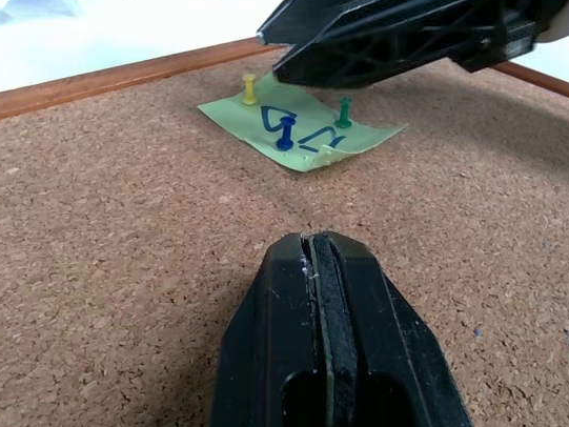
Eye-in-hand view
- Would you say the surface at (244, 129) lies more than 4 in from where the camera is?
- yes
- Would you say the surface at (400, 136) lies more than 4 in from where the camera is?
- yes
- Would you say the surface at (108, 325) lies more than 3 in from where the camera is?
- yes
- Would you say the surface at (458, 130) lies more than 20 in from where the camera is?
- no
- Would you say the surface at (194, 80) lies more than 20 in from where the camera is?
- no
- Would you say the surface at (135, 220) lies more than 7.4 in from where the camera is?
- no
